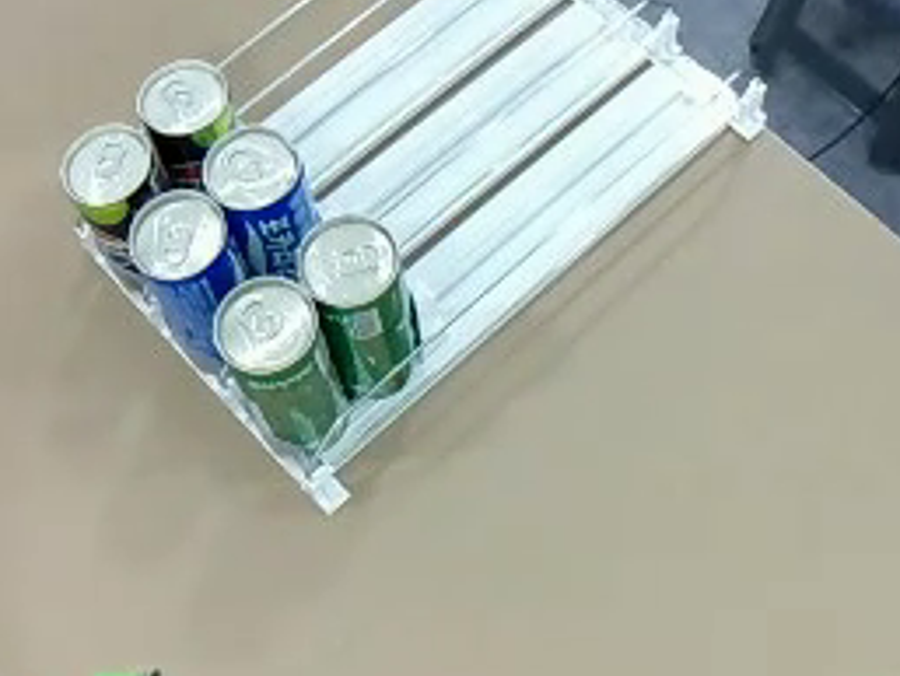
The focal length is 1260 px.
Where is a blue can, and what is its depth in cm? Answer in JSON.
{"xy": [180, 239], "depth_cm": 62.4}
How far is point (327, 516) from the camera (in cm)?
71.4
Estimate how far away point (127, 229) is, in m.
0.686
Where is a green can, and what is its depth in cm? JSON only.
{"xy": [351, 260], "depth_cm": 61.9}
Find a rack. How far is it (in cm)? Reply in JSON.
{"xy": [513, 110], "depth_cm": 80.8}
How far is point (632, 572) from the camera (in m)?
0.695
